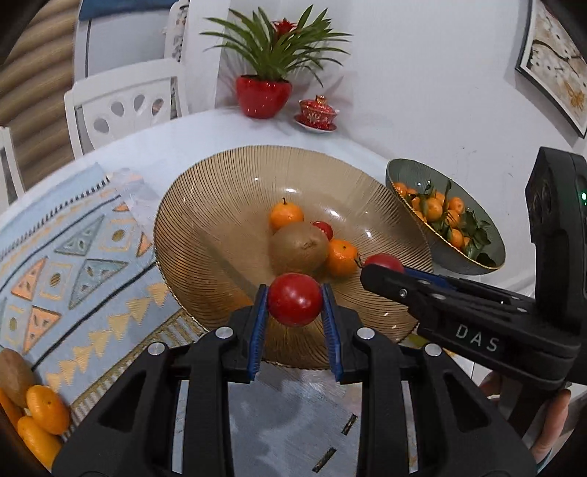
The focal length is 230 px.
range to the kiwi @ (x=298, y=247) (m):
0.204
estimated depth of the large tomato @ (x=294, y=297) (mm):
105
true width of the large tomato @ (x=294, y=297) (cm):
2.7
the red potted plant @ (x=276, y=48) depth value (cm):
40.5
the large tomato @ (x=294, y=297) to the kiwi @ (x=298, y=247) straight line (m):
0.100
